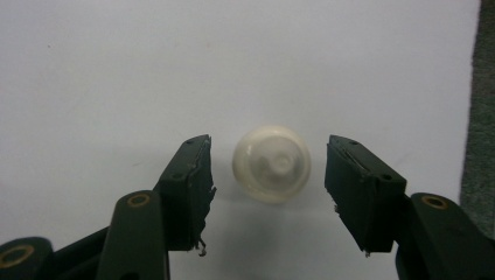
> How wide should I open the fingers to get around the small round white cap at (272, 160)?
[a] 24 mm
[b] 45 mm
[b]
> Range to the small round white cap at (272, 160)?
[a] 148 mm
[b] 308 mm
[a]
